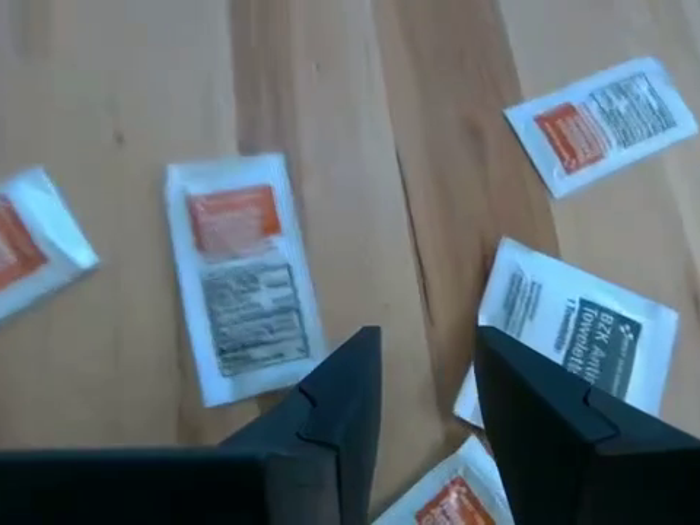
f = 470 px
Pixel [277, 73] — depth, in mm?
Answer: 136 mm
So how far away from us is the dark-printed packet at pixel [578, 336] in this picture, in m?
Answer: 0.125 m
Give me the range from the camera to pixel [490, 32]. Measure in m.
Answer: 0.147 m
